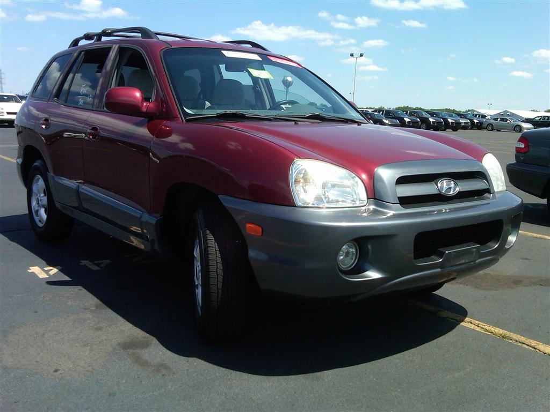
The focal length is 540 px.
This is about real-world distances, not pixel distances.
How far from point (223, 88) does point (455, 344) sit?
226 cm

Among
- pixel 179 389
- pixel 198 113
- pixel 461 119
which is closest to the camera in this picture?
pixel 179 389

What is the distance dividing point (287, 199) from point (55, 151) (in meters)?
2.92

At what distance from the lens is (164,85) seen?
3566mm

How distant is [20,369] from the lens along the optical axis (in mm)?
2846

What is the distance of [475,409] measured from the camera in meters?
2.54

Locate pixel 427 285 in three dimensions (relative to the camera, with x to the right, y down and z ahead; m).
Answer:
(0.83, 0.43, 2.94)

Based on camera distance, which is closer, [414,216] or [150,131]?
[414,216]

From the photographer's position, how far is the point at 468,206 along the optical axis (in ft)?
9.83

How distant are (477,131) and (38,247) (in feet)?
154

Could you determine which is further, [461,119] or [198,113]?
[461,119]

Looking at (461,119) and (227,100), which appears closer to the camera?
(227,100)

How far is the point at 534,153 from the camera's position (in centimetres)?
682

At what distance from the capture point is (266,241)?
8.70 feet

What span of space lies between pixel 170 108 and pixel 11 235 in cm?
320

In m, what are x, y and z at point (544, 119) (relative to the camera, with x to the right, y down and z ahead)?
(23.90, -7.68, 48.00)

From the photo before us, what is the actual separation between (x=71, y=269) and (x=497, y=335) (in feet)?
10.9

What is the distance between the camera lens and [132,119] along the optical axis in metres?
3.71

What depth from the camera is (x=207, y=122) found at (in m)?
3.31

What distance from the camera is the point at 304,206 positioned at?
260cm

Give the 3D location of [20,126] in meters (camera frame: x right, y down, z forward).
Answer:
(-2.56, -0.80, 5.46)

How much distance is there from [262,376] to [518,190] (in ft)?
26.0

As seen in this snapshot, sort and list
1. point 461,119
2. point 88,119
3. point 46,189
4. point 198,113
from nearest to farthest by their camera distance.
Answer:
point 198,113
point 88,119
point 46,189
point 461,119
